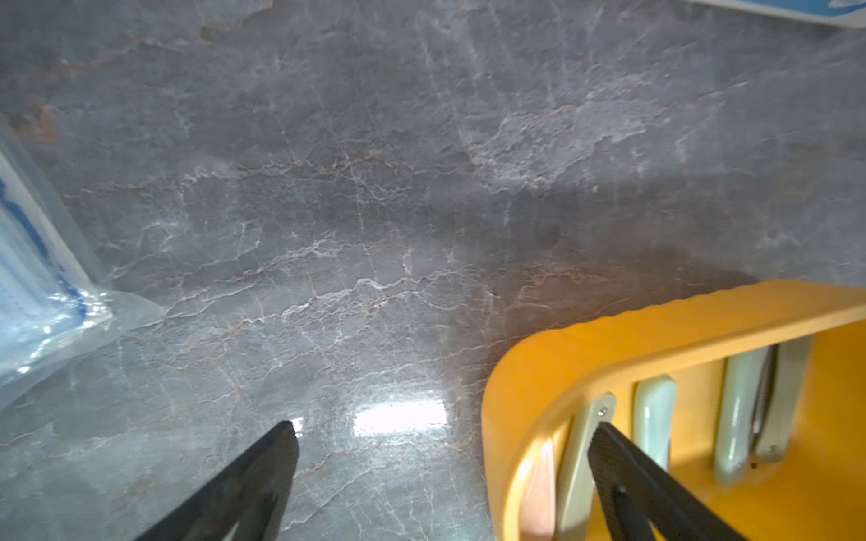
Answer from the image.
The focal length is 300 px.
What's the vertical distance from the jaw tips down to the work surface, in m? The fingertips are 0.063m off the work surface.
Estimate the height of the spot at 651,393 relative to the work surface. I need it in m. The spot at 651,393 is 0.016m above the work surface.
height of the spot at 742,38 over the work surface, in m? Relative to the work surface, the height of the spot at 742,38 is 0.000m.
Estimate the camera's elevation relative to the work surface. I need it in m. The camera is 0.146m above the work surface.
